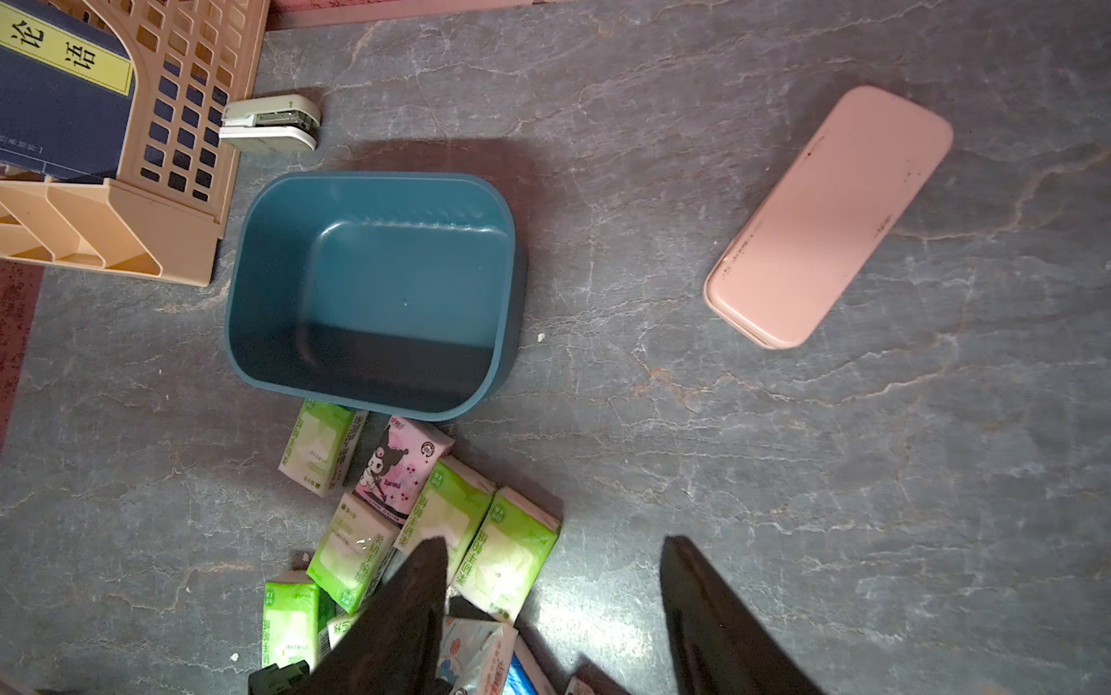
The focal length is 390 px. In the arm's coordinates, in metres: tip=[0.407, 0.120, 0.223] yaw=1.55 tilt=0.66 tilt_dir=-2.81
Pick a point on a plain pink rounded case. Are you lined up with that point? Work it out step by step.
Plain pink rounded case: pixel (830, 216)
Going straight down, the gripper lands at: (621, 456)
Gap right in the picture ~ 0.137 m
Gap up in the picture ~ 0.147 m
Picture right, in the arm's axes = (cos(yaw), sin(yaw)) = (cos(1.55), sin(1.55)) = (0.021, 1.000)
Picture up, in the arm's axes = (-sin(yaw), cos(yaw)) = (-1.000, 0.021)
Move = gap right * picture right + gap up * picture up = 0.137 * (0.021, 1.000) + 0.147 * (-1.000, 0.021) = (-0.144, 0.140) m
Goal = tip + move = (0.407, 0.120) + (-0.144, 0.140) = (0.263, 0.260) m
Length of the move = sqrt((-0.144)**2 + 0.140**2) = 0.201 m
Lined up (within 0.02 m)? 0.201 >= 0.02, so no
